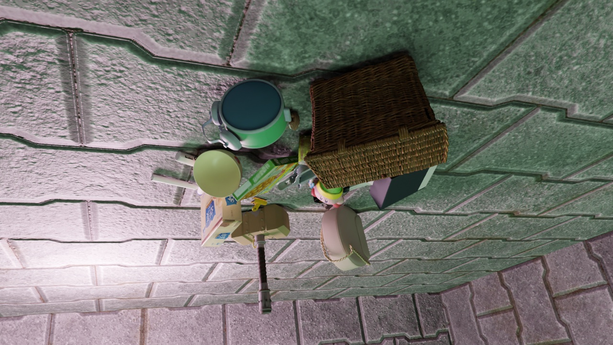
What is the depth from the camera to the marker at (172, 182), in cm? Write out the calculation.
Opposite edges: (151, 177), (198, 187)
Actual size across the line of sight ≈ 12.9 cm
Size in pixels = √((198 - 151)² + (187 - 177)²) = 48 px
Focal length ≈ 440 px
Distance from the camera = focal length × actual size / size in pixels = 440 × 12.9 / 48 = 118.2 cm
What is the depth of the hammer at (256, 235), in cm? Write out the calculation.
Opposite edges: (284, 209), (260, 312)
Actual size across the line of sight ≈ 33.8 cm
Size in pixels = √((284 - 260)² + (312 - 209)²) = 106 px
Distance from the camera = focal length × actual size / size in pixels = 440 × 33.8 / 106 = 140.3 cm
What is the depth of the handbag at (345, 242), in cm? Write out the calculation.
Opposite edges: (335, 207), (350, 269)
Actual size across the line of sight ≈ 21.6 cm
Size in pixels = √((350 - 335)² + (269 - 207)²) = 64 px
Distance from the camera = focal length × actual size / size in pixels = 440 × 21.6 / 64 = 148.5 cm
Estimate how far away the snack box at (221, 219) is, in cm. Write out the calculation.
Opposite edges: (204, 193), (204, 246)
Actual size across the line of sight ≈ 14.5 cm
Size in pixels = 246 - 193 = 53 px
Distance from the camera = focal length × actual size / size in pixels = 440 × 14.5 / 53 = 120.4 cm
